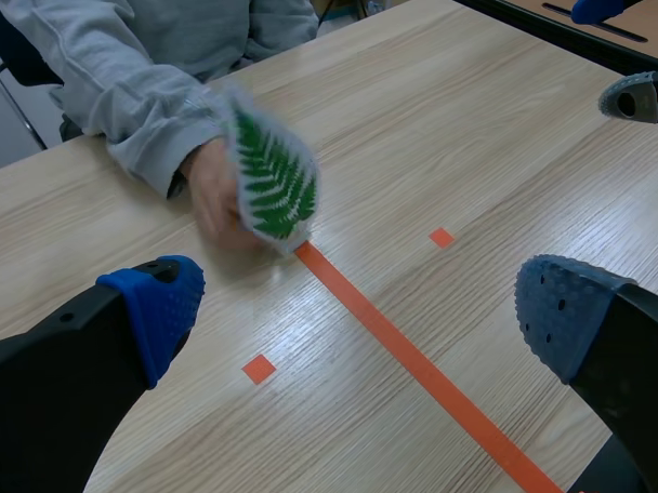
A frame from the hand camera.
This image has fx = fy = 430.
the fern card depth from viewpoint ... 13.4 inches
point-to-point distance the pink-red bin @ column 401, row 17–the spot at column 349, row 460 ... no pink-red bin visible
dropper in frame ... no
